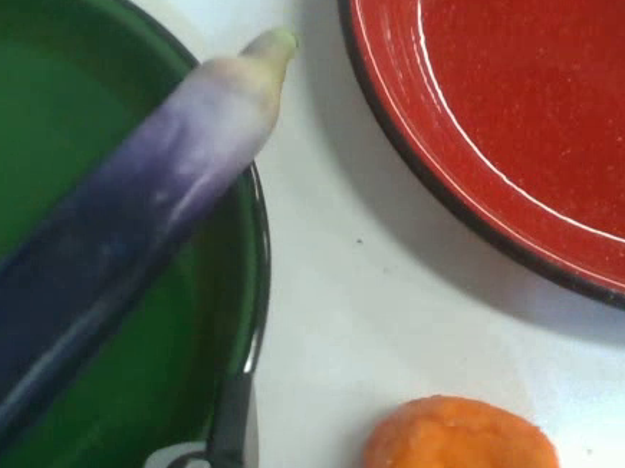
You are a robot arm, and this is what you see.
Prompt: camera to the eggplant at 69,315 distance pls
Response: 23.3 cm.

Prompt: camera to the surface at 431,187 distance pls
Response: 26.7 cm.

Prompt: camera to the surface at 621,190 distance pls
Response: 29.6 cm.

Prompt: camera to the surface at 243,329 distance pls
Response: 25.3 cm.

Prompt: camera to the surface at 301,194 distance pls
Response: 29.8 cm.

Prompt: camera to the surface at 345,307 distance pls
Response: 28.7 cm.

